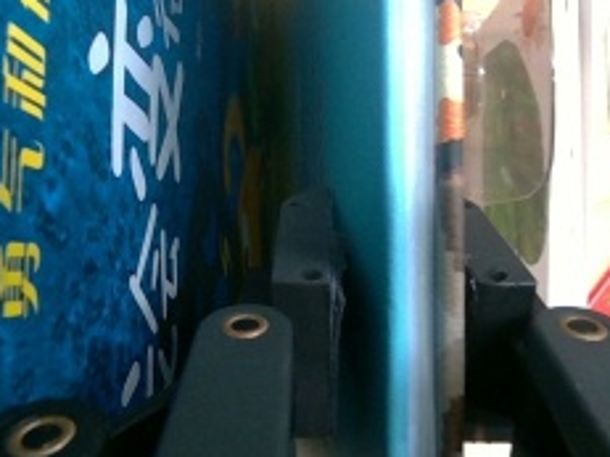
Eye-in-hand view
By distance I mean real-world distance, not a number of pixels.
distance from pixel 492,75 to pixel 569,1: 6.1 centimeters.
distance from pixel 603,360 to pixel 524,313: 1.3 centimeters.
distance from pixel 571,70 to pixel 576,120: 2.3 centimeters.
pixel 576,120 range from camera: 25.1 centimeters.
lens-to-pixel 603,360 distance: 6.7 centimeters.
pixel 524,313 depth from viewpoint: 7.8 centimeters.
